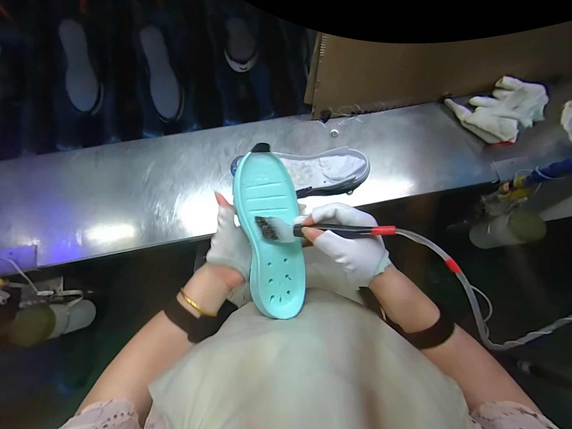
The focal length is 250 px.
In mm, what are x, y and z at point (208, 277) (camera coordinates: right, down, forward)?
(-102, 83, 322)

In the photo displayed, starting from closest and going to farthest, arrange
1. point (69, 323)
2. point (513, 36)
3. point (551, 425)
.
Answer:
1. point (551, 425)
2. point (513, 36)
3. point (69, 323)

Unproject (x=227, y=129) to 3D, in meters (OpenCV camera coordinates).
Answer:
(-0.128, -0.188, 0.540)

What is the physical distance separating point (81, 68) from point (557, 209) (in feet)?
4.179

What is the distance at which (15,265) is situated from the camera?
0.464m

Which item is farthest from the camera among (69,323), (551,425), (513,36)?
(69,323)

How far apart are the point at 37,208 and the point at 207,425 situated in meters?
0.567

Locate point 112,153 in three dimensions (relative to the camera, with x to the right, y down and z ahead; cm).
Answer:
(-36.9, -13.1, 52.3)

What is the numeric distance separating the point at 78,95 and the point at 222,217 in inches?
22.21

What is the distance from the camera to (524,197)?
1.733ft

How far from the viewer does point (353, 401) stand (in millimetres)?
187

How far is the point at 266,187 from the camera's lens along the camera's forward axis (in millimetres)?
336

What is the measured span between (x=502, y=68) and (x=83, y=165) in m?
0.909

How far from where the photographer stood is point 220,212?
0.306 meters

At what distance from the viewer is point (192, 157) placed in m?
0.519

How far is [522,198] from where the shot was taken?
53.9 cm

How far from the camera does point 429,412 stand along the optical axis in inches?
7.28

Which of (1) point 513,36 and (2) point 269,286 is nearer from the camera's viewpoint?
(2) point 269,286

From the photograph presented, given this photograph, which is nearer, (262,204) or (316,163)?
(262,204)

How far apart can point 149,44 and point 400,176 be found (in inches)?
24.73

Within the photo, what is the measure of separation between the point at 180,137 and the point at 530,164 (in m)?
0.741

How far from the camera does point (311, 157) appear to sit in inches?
19.94

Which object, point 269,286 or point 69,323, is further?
point 69,323
